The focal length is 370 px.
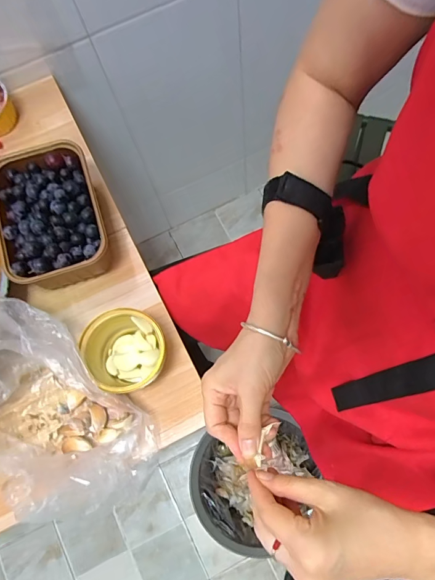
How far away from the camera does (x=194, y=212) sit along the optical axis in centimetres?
110.7

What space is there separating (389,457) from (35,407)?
44.7cm

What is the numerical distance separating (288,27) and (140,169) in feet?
1.299

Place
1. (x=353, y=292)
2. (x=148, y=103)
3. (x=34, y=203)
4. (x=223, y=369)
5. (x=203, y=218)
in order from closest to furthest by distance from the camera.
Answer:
1. (x=223, y=369)
2. (x=353, y=292)
3. (x=34, y=203)
4. (x=148, y=103)
5. (x=203, y=218)

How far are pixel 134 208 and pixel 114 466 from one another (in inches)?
27.94

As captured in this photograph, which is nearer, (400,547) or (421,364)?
(400,547)

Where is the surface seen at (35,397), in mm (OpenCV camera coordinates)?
(-228, 143, 468)

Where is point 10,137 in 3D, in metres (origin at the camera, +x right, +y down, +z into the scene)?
(-0.296, -0.210, 0.606)

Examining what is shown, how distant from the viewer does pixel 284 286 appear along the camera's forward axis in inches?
11.66

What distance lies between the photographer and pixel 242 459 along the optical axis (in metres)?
0.275

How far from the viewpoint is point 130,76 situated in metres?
0.709

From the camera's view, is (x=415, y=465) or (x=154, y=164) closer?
(x=415, y=465)

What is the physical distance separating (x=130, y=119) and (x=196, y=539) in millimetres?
938

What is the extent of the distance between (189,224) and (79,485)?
2.807 feet

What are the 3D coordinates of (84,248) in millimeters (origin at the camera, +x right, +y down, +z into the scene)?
(-158, -43, 476)

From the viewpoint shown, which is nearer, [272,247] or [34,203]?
[272,247]

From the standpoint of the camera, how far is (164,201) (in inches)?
40.29

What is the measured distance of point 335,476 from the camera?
54.1 cm

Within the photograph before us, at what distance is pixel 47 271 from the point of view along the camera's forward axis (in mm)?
464

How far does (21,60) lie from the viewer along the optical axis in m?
0.605

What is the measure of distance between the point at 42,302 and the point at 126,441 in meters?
0.222

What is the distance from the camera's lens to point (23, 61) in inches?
23.95

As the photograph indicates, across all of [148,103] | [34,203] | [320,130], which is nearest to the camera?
[320,130]
